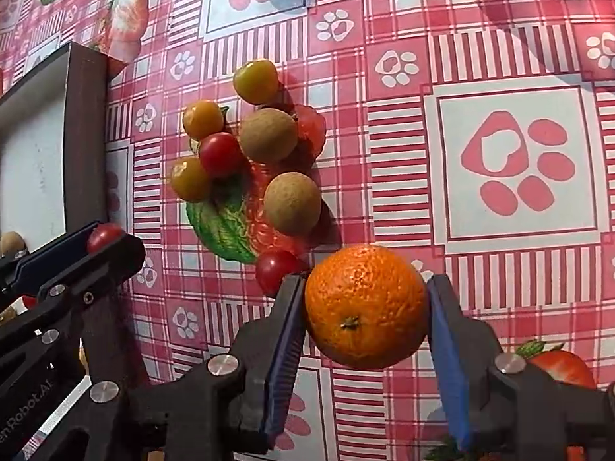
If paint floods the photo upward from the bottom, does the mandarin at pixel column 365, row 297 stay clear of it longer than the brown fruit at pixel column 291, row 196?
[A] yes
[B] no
B
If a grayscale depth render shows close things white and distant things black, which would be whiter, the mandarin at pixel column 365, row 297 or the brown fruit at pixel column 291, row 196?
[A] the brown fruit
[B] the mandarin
B
